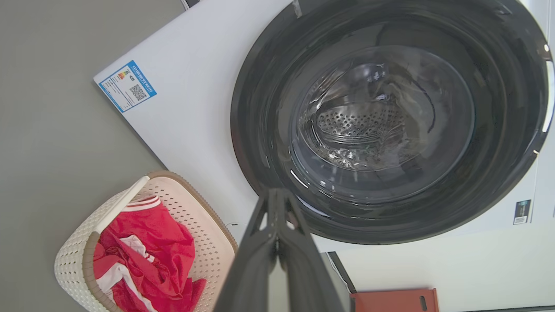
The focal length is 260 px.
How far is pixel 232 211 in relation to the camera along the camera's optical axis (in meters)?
0.69

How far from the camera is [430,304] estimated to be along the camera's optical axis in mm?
1717

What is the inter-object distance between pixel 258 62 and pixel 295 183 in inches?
10.26

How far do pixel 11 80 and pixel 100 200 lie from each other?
0.840 feet

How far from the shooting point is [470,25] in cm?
35.4

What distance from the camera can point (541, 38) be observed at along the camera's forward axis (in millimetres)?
367

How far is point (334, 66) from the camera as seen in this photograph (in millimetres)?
450

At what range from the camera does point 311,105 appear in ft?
1.70

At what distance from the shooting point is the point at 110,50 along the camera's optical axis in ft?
2.14

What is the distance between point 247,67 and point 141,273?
0.41m

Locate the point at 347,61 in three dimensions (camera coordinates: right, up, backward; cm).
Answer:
(11.4, 15.6, -43.6)

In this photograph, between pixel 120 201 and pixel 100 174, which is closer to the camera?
pixel 120 201

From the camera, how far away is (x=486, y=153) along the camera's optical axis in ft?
1.41

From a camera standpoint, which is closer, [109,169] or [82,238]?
[82,238]

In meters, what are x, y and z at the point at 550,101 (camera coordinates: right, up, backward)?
(0.429, 0.088, -0.391)

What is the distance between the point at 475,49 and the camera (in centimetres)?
36.4

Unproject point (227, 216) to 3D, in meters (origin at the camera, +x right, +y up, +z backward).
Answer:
(-0.140, -0.170, -0.711)

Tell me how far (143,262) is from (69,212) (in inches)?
6.37

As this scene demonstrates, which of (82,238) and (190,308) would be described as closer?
(82,238)

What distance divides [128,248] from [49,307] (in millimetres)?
142

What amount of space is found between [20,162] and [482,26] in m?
0.73
